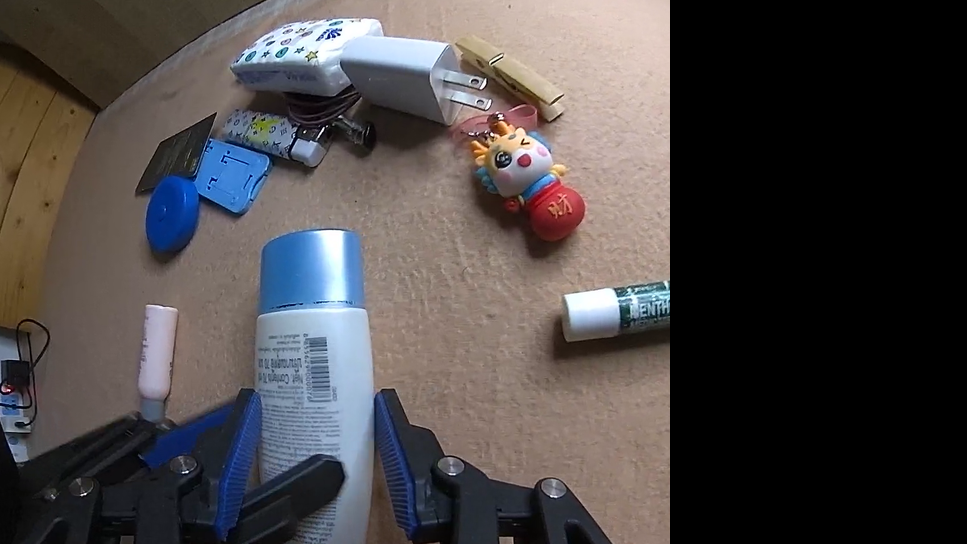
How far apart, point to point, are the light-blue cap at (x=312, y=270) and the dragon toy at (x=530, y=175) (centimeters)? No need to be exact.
8 centimeters
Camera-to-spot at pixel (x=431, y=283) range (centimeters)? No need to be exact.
13 centimeters
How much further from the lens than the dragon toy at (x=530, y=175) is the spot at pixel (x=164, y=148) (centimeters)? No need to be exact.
15 centimeters
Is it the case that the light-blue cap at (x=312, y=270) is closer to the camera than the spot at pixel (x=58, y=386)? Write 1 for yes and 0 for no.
1
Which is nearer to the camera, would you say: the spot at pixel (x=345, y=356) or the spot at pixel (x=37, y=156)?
The spot at pixel (x=345, y=356)
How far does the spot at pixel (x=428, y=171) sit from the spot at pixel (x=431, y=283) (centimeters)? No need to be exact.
5 centimeters
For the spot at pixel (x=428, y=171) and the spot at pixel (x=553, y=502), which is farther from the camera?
The spot at pixel (x=428, y=171)
